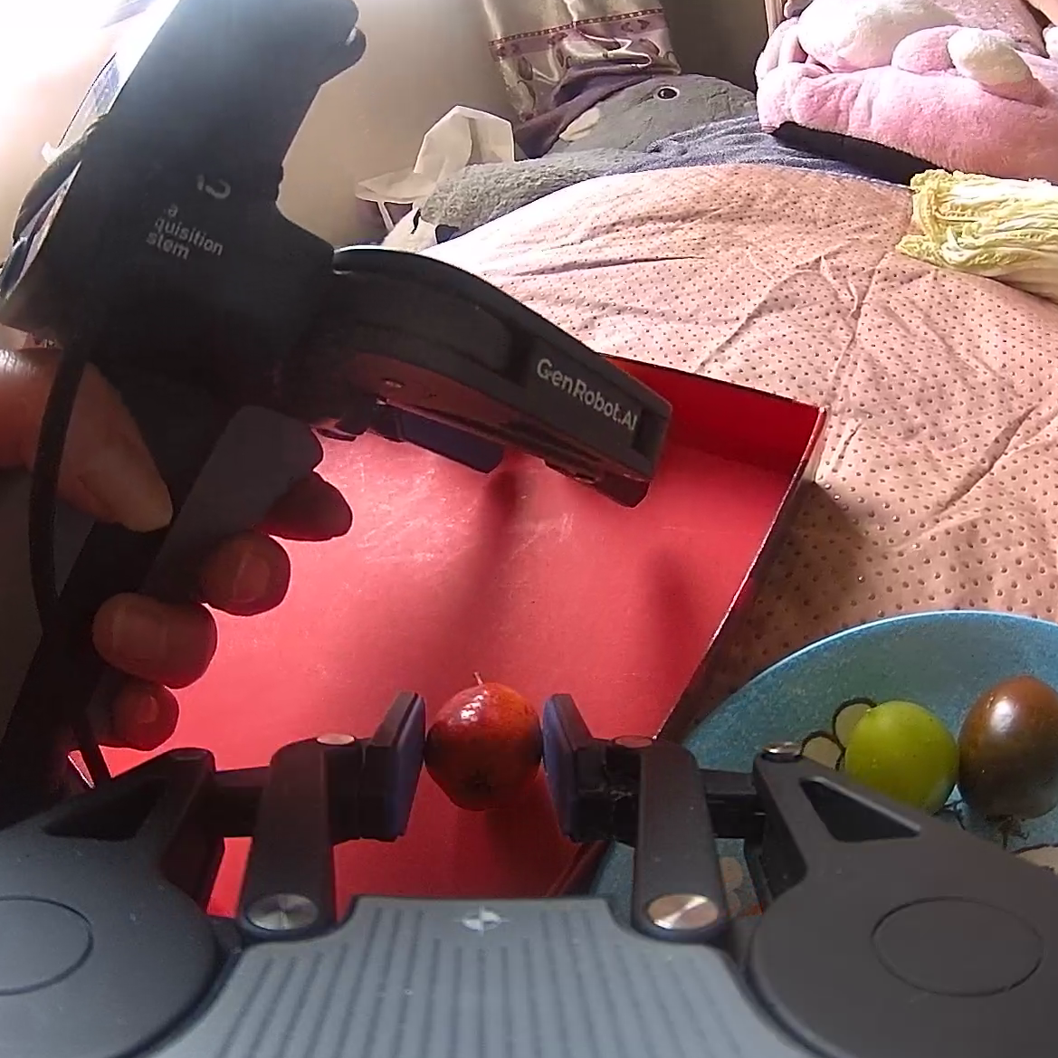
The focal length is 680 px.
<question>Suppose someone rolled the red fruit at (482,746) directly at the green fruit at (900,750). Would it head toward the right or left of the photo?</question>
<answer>right</answer>
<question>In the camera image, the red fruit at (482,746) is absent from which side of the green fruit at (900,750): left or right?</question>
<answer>right</answer>
